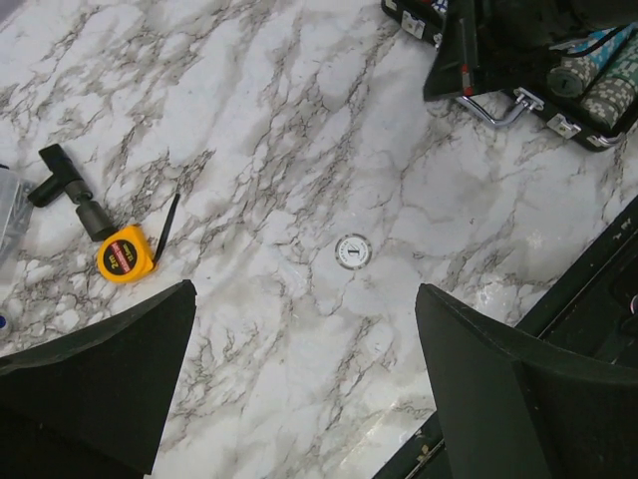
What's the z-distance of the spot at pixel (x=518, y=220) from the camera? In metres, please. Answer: About 0.419 metres from the camera.
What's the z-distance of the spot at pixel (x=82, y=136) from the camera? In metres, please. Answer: About 0.473 metres from the camera.
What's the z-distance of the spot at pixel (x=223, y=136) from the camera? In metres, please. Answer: About 0.458 metres from the camera.
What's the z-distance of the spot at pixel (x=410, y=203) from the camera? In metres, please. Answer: About 0.431 metres from the camera.
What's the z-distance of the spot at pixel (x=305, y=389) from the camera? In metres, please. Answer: About 0.416 metres from the camera.
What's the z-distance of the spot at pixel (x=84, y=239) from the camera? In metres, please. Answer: About 0.456 metres from the camera.
